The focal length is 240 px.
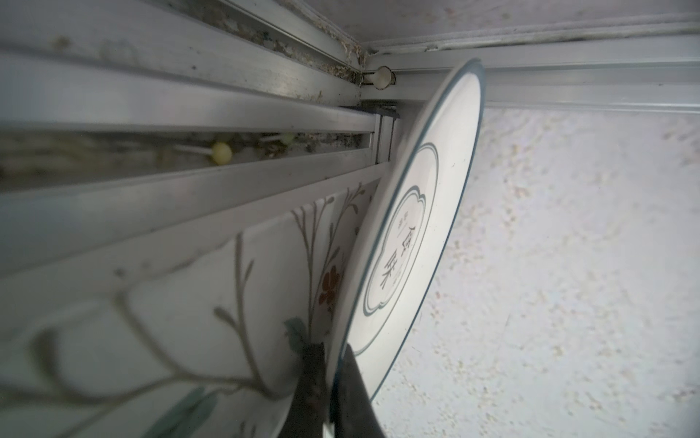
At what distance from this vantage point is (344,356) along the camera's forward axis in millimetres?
81

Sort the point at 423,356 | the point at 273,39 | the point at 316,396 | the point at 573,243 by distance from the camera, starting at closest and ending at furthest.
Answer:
the point at 316,396
the point at 273,39
the point at 573,243
the point at 423,356

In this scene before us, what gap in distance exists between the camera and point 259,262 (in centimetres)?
6.1

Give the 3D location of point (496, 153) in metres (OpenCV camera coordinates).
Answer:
(0.127, -0.045, 0.184)

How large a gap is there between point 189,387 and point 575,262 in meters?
0.24

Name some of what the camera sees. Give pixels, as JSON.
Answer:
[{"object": "leaning ringed plate", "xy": [401, 243]}]

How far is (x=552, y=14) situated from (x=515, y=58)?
33 millimetres

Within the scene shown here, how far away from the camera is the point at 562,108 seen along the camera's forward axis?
0.519 feet

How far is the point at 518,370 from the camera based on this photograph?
0.21m

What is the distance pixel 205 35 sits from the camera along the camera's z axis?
3.20 inches

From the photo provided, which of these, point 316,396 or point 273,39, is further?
point 273,39

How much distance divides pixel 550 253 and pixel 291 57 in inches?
8.68

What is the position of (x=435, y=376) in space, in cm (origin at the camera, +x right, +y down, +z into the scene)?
(11.3, 15.8, 25.8)

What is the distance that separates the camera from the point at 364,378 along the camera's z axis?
14.8 cm

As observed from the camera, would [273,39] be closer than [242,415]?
No

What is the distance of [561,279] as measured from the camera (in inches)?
7.24

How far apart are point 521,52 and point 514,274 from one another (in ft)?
0.49

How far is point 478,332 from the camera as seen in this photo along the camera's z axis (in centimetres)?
22.5
